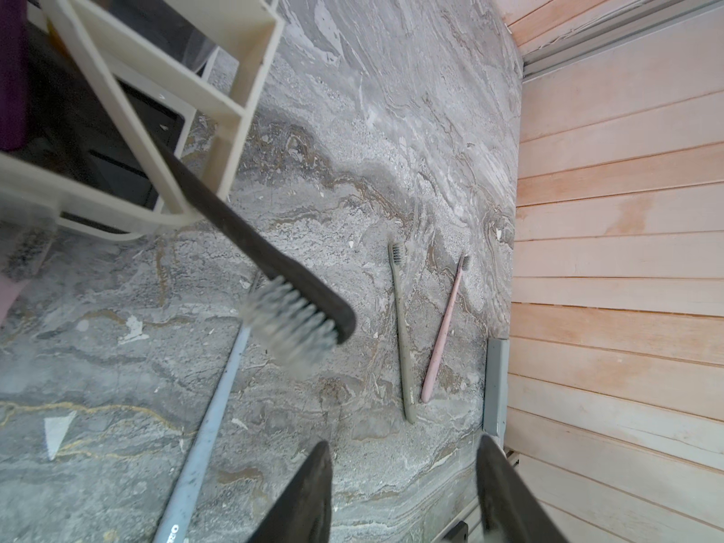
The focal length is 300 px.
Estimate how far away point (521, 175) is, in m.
0.614
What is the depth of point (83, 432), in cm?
14.6
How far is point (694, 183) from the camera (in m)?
0.455
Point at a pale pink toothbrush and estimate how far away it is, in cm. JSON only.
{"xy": [464, 259], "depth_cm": 40.5}
